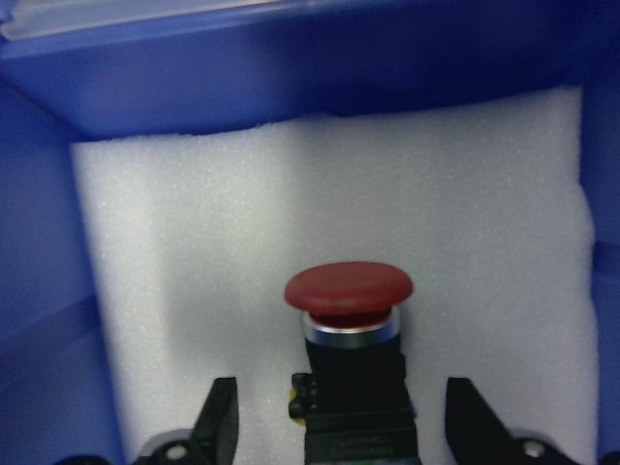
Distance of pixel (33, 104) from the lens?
133 millimeters.
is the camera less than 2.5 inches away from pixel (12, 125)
No.
